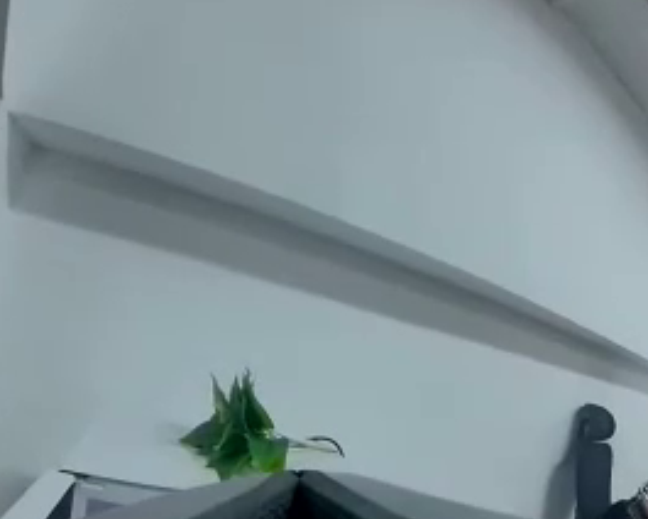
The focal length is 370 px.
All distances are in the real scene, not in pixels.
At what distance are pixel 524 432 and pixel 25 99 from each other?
5.842 ft

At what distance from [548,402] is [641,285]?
87.4 cm

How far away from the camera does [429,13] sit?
41.95 inches

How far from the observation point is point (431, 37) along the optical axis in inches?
41.14

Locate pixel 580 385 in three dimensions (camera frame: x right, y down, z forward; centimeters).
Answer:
(119.1, 55.3, 146.4)

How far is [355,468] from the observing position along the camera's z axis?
2.974 ft

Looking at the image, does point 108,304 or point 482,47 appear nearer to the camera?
point 108,304

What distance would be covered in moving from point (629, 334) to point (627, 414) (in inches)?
27.17

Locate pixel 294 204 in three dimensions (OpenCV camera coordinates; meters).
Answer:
(-0.061, -0.116, 0.770)

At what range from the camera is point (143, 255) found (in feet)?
2.48

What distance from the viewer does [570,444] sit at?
1.40 m

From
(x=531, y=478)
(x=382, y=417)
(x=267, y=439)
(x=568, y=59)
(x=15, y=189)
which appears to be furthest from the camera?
(x=568, y=59)

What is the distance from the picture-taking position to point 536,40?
1.39 m

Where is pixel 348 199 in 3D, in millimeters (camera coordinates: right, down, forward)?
(54, -133, 815)

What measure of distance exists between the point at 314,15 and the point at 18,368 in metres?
1.06

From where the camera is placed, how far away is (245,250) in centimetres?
86.1

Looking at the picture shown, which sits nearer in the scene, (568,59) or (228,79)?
(228,79)

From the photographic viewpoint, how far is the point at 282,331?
2.864 feet

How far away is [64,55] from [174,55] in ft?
0.72

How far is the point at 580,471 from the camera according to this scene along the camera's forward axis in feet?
4.14

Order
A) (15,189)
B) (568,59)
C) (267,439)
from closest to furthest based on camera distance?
(267,439) → (15,189) → (568,59)

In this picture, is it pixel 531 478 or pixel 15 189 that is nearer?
pixel 15 189

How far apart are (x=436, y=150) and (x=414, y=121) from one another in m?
0.10
